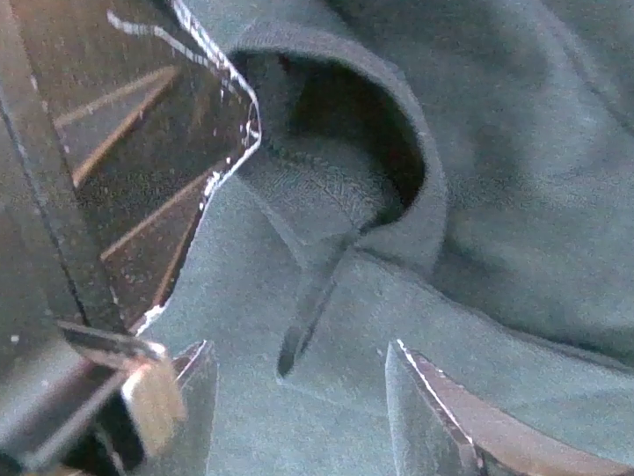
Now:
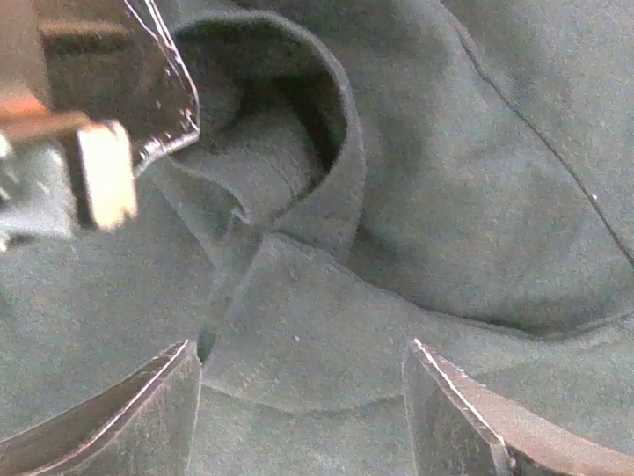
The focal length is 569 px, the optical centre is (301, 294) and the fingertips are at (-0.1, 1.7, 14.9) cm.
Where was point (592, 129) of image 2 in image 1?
out of view
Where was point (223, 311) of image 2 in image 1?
[305, 323]
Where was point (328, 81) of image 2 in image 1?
[402, 114]
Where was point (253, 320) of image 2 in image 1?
[335, 333]
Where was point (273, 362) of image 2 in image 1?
[355, 373]
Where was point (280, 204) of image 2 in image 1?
[363, 221]
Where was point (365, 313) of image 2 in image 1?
[448, 332]
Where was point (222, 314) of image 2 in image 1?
[305, 325]
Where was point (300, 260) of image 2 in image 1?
[382, 278]
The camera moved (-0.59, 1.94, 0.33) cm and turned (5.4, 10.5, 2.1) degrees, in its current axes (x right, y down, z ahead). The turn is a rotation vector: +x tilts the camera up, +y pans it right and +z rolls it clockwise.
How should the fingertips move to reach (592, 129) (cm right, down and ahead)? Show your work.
In image 1: out of view, so can't triangulate
Depth by eye ≈ 14.9 cm
Right of the camera = (x − centre x) × depth / focal length = (592 − 301) × 14.9 / 569 = 7.6 cm
Down from the camera = (y − centre y) × depth / focal length = (129 − 294) × 14.9 / 569 = -4.3 cm
Offset = (right, down, depth) − fingertips = (7.6, -4.3, 14.9) − (-0.1, 1.7, 14.9) = (7.7, -6.0, 0.0) cm
Would the fingertips close on that exact spot? no
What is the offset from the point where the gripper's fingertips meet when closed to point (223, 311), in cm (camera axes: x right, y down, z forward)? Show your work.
In image 1: (305, 323)
Lens distortion: small
With the camera's turn undone = (305, 323) rotated by (-5.4, -10.5, -2.1) degrees = (201, 380)
Shift in y = 380 − 311 = 69 px
Pixels from centre = 380 − 294 = 86 px
Depth = (focal length × move down − pixels from centre × move ahead) / shift = (569 × 1.94 − 86 × 0.33) / 69 = (1103.86 − 28.38) / 69 = 1075.48 / 69 = 15.6 cm
Right of the camera = (x − centre x) × depth / focal length = (223 − 301) × 15.6 / 569 = -2.1 cm
Down from the camera = (y − centre y) × depth / focal length = (311 − 294) × 15.6 / 569 = 0.5 cm
Offset = (right, down, depth) − fingertips = (-2.1, 0.5, 15.6) − (-0.1, 1.7, 14.9) = (-2.0, -1.2, 0.7) cm
Would the fingertips close on that exact spot? maybe
